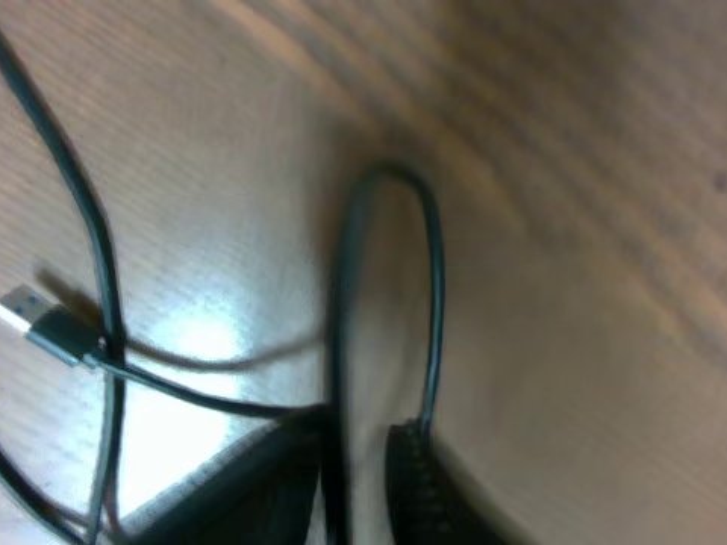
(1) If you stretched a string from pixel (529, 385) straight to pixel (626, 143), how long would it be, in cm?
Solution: 9.2
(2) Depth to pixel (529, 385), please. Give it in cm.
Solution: 18.1
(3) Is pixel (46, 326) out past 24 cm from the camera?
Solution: No.
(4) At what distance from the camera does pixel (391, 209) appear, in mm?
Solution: 168
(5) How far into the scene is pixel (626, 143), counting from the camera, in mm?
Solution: 171
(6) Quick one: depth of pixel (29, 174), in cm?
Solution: 15.7
